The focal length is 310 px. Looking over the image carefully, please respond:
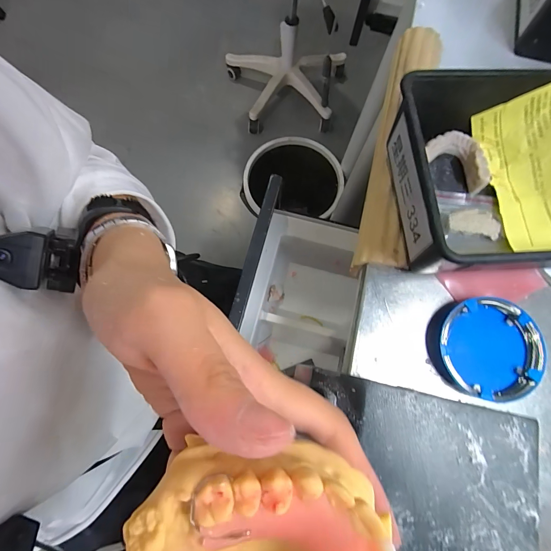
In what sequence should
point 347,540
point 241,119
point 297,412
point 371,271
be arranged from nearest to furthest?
point 347,540 → point 297,412 → point 371,271 → point 241,119

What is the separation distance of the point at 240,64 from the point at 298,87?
25.6cm

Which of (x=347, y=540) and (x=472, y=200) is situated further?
(x=472, y=200)

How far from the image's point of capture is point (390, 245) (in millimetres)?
266

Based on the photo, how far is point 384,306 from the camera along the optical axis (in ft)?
0.857

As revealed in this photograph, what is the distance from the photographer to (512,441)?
15.6cm

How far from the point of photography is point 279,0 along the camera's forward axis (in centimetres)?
127.9

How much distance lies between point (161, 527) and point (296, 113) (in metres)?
1.335

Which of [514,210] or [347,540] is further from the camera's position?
[514,210]

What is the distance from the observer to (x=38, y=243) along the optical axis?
17.7 centimetres

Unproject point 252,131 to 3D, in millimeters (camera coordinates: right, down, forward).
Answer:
(-92, -563, 1200)

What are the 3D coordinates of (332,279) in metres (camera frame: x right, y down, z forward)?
(0.084, 0.006, 0.447)

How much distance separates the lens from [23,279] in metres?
0.175

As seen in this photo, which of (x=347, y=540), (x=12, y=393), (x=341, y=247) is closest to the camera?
(x=347, y=540)

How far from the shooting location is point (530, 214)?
265 millimetres

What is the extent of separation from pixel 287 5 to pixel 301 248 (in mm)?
1366

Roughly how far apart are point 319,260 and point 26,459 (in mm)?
357

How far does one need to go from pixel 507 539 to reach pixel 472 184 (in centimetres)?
25.0

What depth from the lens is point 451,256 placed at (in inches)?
7.58

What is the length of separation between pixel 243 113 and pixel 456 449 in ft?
4.197

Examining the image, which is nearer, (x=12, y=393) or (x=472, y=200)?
(x=12, y=393)

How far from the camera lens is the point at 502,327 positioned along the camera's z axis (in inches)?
9.88

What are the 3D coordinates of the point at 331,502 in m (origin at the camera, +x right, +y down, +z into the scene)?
(0.015, 0.062, 0.084)
